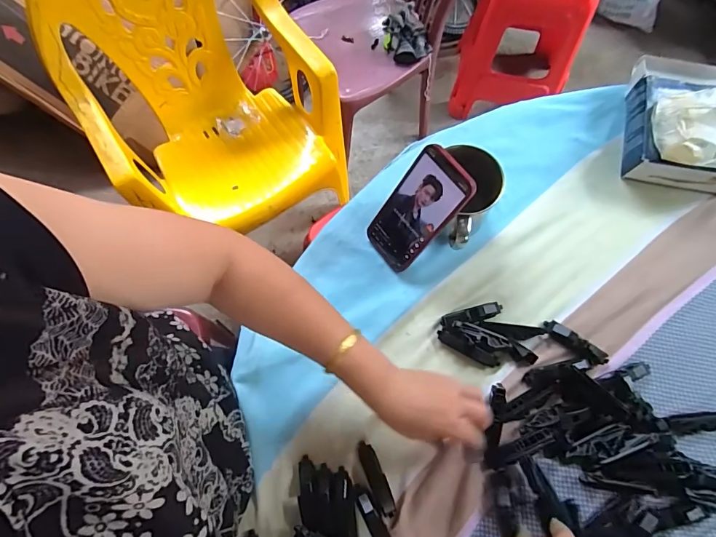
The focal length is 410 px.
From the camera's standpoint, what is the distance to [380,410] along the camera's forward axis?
1.343ft

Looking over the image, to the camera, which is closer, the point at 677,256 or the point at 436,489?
the point at 436,489

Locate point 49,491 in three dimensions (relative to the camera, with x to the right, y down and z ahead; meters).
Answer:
(-0.147, 0.106, 0.197)

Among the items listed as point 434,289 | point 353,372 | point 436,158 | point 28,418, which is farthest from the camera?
point 434,289

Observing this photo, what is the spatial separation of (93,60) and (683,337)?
176.9 cm

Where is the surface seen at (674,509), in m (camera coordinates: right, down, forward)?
(0.349, 0.267, 0.458)

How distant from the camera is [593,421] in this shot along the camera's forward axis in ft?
1.566

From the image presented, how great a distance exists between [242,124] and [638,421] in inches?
45.59

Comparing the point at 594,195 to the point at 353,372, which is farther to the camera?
the point at 594,195

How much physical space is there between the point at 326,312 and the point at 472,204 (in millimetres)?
216

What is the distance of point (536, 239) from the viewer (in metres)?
0.568

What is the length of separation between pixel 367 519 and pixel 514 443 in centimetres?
18.6

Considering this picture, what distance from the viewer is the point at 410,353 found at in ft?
1.713

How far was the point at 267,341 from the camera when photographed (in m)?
0.527

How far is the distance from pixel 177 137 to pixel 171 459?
113.3cm

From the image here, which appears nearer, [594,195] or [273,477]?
[273,477]

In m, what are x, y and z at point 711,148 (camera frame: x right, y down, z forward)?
(0.445, -0.152, 0.523)

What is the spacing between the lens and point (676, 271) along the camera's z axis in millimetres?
548

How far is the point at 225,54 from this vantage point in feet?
3.807

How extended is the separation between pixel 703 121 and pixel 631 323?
0.271 m

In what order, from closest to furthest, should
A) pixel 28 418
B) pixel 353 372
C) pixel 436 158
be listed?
1. pixel 28 418
2. pixel 353 372
3. pixel 436 158

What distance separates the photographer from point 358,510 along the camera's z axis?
0.465m

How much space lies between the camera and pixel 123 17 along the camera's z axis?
0.996 meters
